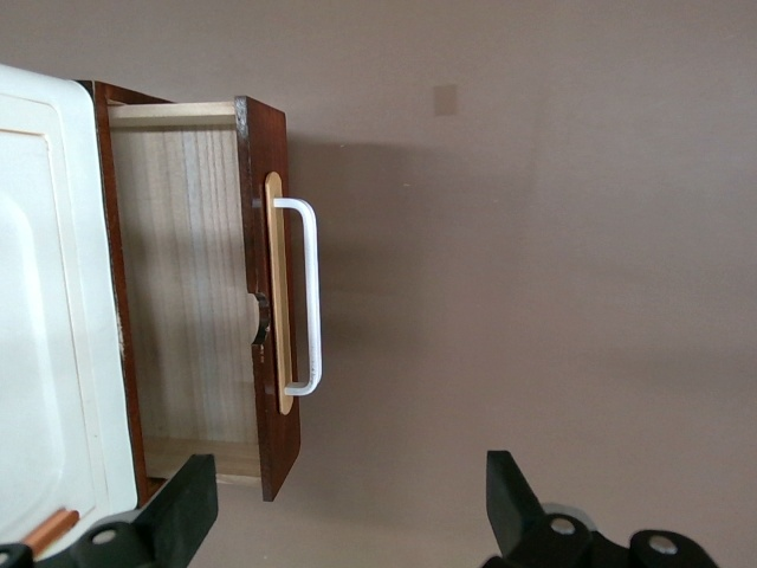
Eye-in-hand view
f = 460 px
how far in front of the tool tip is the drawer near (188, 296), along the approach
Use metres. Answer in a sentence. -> The remaining forward travel before the fingers are even with the drawer near (188, 296) is 0.256 metres.
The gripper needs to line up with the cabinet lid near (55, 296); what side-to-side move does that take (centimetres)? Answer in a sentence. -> The lateral offset of the cabinet lid near (55, 296) from the gripper fingertips is 20.3 centimetres left.
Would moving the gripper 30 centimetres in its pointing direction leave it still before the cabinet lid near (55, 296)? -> No
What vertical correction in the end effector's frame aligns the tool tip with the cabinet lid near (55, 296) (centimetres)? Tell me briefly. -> Move the gripper 2.5 centimetres up.
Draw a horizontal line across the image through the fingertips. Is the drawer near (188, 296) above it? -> Yes.
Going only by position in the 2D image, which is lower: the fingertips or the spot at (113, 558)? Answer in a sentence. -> The spot at (113, 558) is lower in the 2D image.
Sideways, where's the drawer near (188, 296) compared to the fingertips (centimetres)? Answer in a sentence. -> The side offset from the fingertips to the drawer near (188, 296) works out to 16.1 centimetres left.
